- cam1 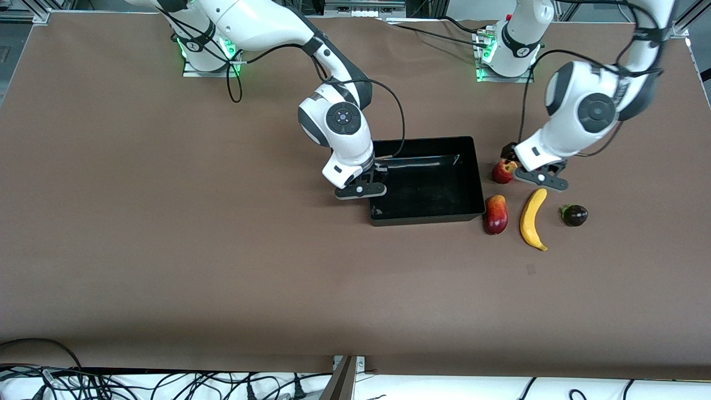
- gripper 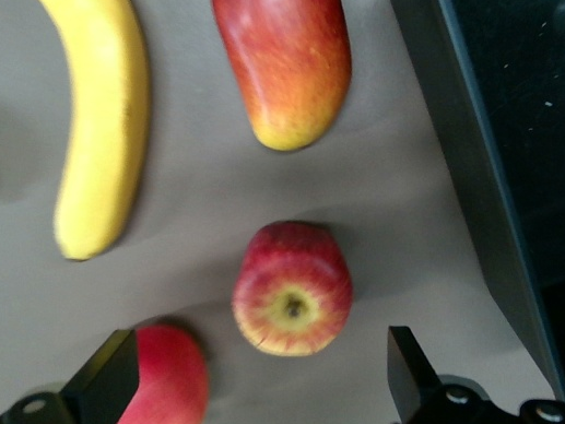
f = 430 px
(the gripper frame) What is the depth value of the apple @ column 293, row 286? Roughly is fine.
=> approximately 22cm
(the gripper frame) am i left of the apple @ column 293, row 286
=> yes
